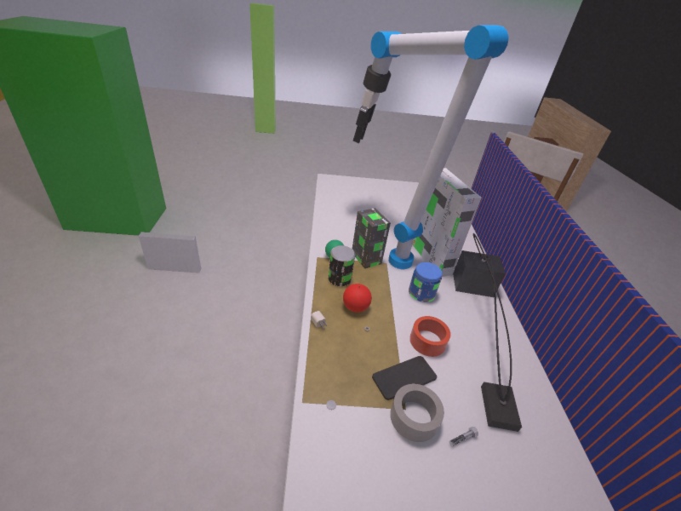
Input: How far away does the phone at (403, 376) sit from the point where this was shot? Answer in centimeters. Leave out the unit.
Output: 91.2
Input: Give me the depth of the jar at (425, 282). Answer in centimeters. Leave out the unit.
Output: 108.4
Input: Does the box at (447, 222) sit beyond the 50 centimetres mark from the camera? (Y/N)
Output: Y
